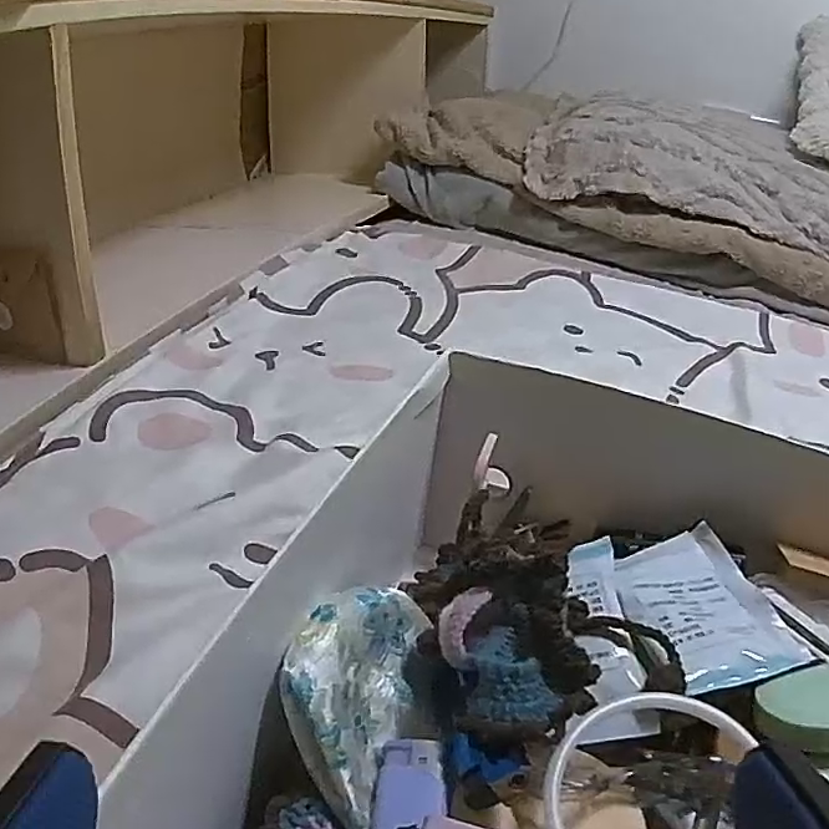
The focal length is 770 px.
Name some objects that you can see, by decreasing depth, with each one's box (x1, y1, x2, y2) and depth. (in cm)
white plastic packet: [568, 538, 661, 742], 30.2 cm
white plastic packet: [615, 522, 817, 697], 28.5 cm

